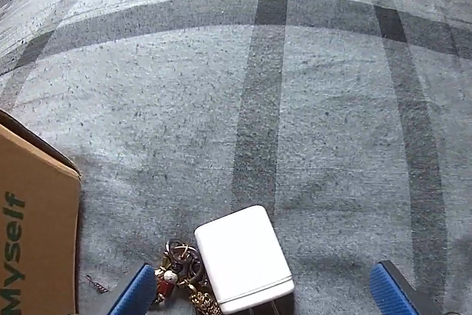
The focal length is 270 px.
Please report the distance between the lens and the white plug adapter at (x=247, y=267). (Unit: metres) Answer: 0.133m
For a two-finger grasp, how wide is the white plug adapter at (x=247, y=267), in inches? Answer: 1.6in
